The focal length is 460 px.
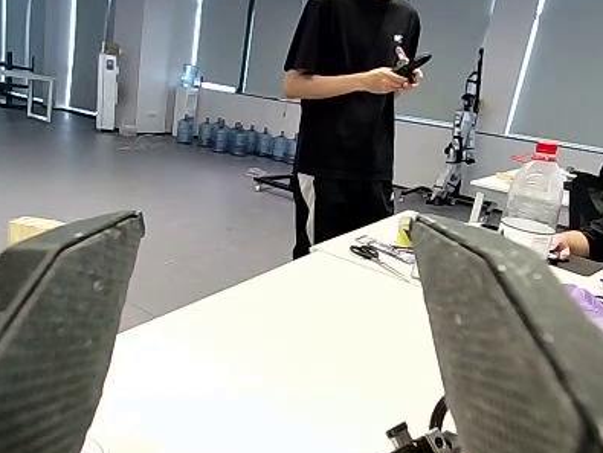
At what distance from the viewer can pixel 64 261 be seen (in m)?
0.07

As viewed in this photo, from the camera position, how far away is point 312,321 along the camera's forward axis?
2.350 ft

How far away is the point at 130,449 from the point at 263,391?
0.519ft

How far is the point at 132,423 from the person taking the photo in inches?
17.92

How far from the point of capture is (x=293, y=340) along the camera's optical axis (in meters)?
0.65

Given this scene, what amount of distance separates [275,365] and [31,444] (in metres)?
0.55

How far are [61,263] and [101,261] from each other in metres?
0.01

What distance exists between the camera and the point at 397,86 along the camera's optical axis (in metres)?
1.34

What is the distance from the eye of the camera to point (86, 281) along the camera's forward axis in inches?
2.94

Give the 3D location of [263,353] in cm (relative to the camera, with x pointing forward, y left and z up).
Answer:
(60.9, 5.0, -16.5)

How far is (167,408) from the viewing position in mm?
483

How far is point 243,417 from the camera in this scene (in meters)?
0.49

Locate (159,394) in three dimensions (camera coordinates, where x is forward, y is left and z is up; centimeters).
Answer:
(50.0, 15.2, -17.9)

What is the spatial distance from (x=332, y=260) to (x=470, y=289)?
0.91 metres

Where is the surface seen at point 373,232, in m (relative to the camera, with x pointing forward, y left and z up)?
(1.244, -0.191, -0.015)

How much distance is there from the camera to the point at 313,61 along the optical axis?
4.523 feet
